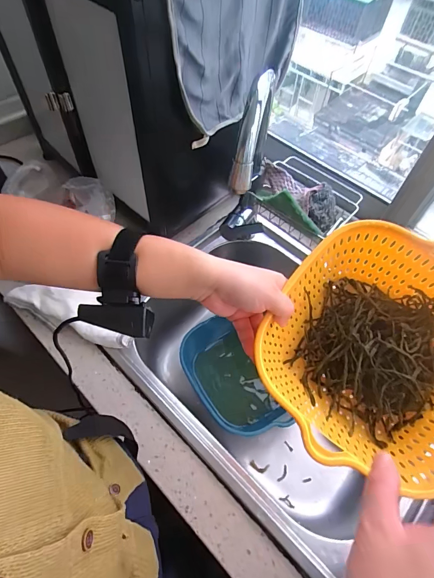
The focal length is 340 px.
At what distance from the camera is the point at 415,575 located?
0.168m

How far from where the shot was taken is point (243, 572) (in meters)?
0.429

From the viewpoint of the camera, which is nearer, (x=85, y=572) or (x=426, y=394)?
(x=85, y=572)

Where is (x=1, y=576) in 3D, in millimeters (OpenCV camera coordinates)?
(-104, 138, 161)

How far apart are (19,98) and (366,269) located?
0.843m

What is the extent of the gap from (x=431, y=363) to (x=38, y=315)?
592mm

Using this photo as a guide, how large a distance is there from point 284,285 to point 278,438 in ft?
1.579

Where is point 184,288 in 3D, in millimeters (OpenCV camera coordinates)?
(-32, 0, 330)

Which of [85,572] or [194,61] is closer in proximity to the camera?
[85,572]

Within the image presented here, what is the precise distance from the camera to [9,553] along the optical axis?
0.168 meters

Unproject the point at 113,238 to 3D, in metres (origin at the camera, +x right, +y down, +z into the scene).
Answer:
(-0.097, -0.046, 0.316)

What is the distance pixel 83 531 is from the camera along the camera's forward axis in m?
0.221

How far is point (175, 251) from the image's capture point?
0.320m

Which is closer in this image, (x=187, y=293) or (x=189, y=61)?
(x=187, y=293)

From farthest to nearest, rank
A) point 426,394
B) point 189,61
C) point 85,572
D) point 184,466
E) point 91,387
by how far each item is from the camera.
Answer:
point 91,387 > point 184,466 > point 189,61 > point 426,394 > point 85,572

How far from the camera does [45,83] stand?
68.0 cm

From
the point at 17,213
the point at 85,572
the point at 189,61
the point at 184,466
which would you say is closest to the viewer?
the point at 85,572

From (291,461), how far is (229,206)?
0.563 metres

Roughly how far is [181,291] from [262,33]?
45.7cm

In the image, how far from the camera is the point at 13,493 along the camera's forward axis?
7.13 inches

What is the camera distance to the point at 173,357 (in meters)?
0.792

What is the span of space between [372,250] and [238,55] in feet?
1.134

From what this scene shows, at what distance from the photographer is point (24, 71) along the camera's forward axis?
0.687 metres
